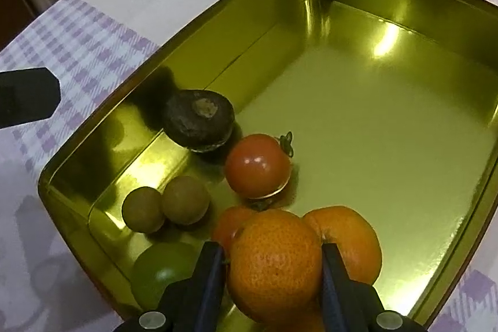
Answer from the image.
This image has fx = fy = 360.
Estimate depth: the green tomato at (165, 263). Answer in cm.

Roughly 14.0 centimetres.

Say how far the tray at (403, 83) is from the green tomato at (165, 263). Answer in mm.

Around 169 millimetres.

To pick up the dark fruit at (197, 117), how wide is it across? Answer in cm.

Maybe 3.7 centimetres.

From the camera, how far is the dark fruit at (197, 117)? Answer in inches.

7.2 inches from the camera.

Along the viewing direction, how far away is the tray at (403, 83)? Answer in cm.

Roughly 20.6 centimetres from the viewpoint.

